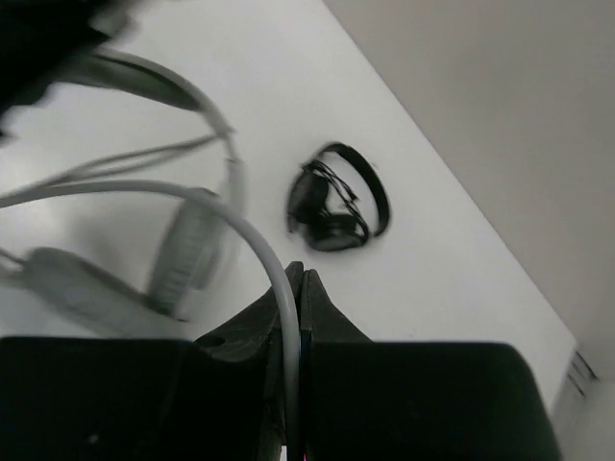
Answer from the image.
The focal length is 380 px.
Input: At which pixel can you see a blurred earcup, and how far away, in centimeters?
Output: (187, 254), 27.2 centimetres
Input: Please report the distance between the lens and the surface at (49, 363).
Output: I'd estimate 3.3 centimetres.
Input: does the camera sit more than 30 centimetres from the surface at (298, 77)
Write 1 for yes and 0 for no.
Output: 1
